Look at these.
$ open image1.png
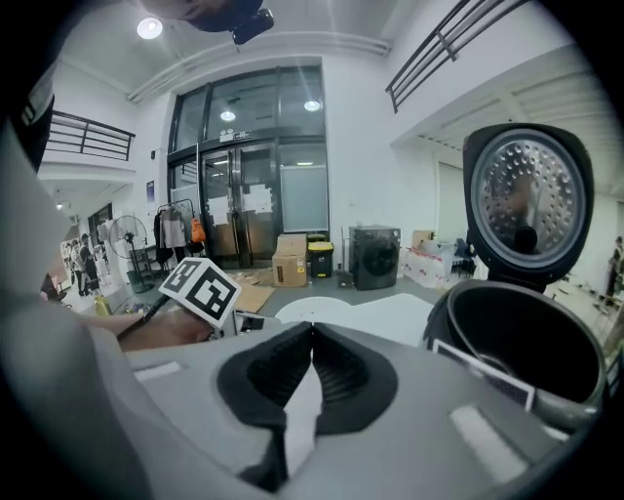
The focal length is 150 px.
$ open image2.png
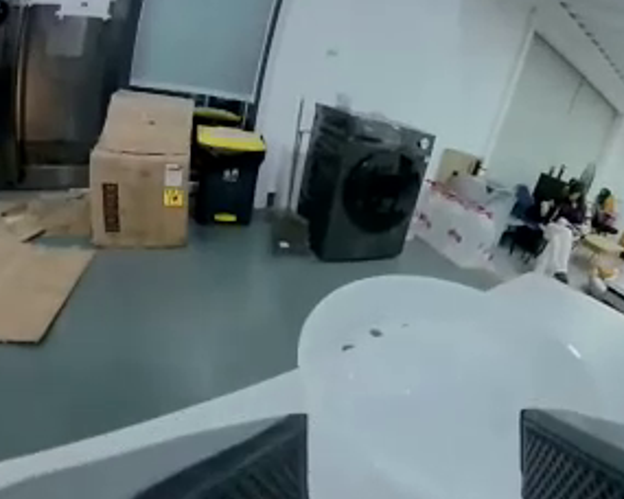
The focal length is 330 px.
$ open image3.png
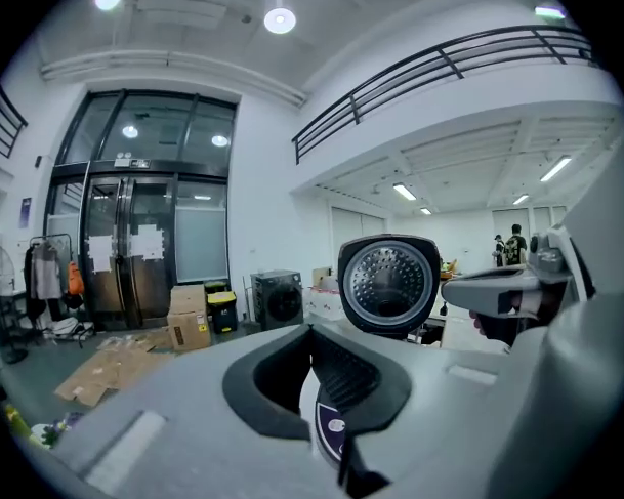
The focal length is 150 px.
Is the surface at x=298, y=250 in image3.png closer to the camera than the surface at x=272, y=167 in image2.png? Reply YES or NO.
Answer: NO
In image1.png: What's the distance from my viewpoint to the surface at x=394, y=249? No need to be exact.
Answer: 1.8 metres
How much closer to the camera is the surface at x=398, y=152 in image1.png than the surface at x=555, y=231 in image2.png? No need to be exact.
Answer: 0.5 metres
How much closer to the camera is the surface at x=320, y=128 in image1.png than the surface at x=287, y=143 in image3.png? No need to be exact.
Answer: 0.7 metres
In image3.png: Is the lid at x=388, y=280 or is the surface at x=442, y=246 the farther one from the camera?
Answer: The surface at x=442, y=246
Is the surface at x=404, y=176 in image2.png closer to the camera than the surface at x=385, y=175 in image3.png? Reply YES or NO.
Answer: YES
